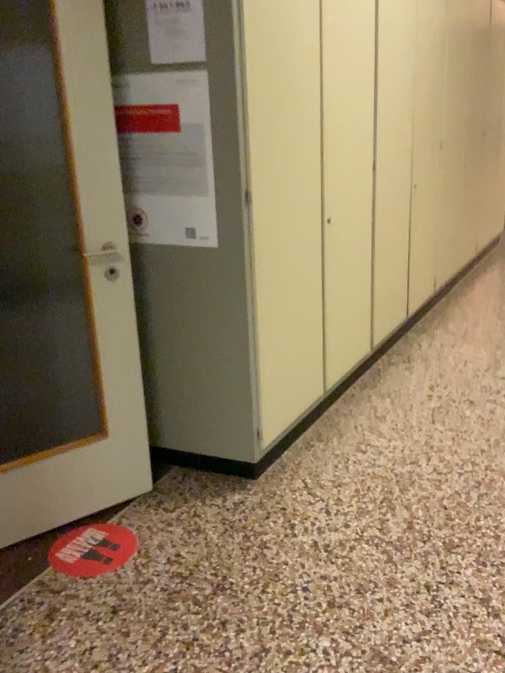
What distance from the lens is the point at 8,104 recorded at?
2.53m

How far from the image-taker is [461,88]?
189 inches

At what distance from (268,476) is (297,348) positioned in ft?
1.80

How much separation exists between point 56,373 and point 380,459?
55.1 inches

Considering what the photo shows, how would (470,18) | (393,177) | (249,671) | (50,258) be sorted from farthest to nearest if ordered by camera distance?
(470,18) → (393,177) → (50,258) → (249,671)

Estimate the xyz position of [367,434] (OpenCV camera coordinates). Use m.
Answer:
(0.51, 0.44, 3.04)

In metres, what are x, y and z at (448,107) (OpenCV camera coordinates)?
(1.32, -1.54, 4.58)

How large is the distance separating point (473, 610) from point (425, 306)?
2.95 meters

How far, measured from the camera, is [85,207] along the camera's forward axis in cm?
225

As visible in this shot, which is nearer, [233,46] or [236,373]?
[233,46]

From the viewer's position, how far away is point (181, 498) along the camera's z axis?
2658 mm

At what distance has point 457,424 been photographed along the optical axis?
10.1 feet

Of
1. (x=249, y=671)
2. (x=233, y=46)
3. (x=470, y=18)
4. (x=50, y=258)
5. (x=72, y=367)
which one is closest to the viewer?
(x=249, y=671)

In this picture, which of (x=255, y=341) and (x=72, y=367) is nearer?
(x=255, y=341)

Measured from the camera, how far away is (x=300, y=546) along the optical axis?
7.61 ft

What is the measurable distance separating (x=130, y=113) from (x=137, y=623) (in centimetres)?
166

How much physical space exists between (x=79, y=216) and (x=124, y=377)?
0.61 m

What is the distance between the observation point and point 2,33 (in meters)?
2.43

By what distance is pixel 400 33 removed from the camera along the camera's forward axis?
11.7ft

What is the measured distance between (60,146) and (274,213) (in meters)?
0.81

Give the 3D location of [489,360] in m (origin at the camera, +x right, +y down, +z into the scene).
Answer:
(1.31, 0.13, 3.78)

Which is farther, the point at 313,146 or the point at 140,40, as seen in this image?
the point at 313,146

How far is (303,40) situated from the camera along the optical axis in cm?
259
